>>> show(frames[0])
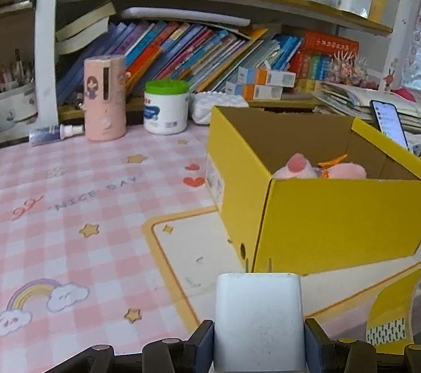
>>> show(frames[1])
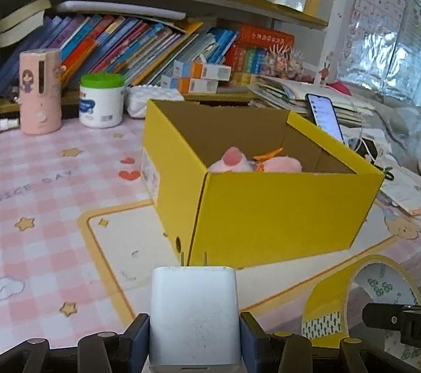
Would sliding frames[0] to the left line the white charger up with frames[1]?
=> yes
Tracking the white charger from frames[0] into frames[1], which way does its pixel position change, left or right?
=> left
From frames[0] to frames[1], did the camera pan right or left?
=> right
